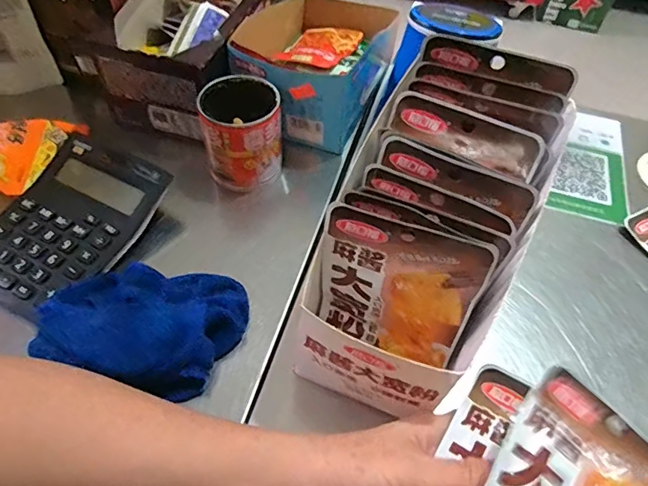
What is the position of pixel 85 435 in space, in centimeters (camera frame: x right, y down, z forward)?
(-12.0, 9.7, 25.1)

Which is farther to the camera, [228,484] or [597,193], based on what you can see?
[597,193]

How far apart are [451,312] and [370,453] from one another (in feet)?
0.287

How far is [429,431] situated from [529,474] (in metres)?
0.055

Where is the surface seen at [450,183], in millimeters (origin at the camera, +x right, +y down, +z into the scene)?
(69, -33, 272)

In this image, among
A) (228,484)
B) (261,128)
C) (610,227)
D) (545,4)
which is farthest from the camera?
(545,4)

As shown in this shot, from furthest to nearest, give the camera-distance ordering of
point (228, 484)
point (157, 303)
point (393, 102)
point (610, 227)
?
point (610, 227), point (157, 303), point (393, 102), point (228, 484)

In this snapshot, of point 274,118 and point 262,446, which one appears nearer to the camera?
point 262,446

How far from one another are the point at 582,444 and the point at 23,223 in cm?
38.7

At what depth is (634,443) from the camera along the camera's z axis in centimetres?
24.5

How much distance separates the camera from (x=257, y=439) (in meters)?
0.259

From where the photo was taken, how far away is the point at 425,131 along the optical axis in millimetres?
293

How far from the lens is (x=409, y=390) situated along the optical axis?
0.273 m

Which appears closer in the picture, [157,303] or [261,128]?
[157,303]

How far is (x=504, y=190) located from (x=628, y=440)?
13.8cm

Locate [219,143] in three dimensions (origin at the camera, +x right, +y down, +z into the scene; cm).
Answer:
(-8.2, -7.8, 38.9)

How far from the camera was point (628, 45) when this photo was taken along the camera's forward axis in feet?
7.452

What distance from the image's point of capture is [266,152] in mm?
403

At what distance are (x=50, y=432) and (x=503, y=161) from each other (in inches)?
11.05

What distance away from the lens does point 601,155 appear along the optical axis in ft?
1.572

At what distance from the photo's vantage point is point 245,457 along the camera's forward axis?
0.254 meters

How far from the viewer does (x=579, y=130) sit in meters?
0.498

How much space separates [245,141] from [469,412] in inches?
9.78
